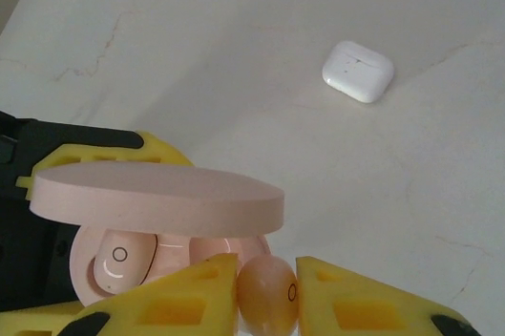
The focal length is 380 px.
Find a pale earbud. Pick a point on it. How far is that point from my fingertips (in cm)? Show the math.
Where the fingertips would meet: at (268, 273), depth: about 9.4 cm
Pale earbud: at (124, 258), depth: about 10.1 cm
Ahead = object depth - fingertip depth = 10.1 - 9.4 = 0.7 cm
Right of the fingertips: about -3.9 cm
Down from the fingertips: about -0.1 cm
Distance = sqrt(ahead^2 + right^2 + down^2) = sqrt(0.7^2 + (-3.9)^2 + (-0.1)^2) = 4.0 cm
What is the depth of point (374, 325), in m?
0.07
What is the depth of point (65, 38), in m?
0.50
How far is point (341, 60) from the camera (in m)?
0.33
